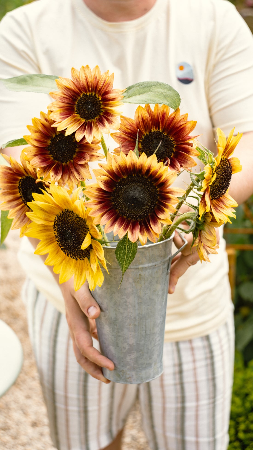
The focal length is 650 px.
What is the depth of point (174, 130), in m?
0.979
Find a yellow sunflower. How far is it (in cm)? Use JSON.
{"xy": [67, 236], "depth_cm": 95.6}
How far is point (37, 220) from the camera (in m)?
0.964
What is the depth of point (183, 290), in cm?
152.6
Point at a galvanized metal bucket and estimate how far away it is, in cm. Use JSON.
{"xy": [135, 313], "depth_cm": 108.6}
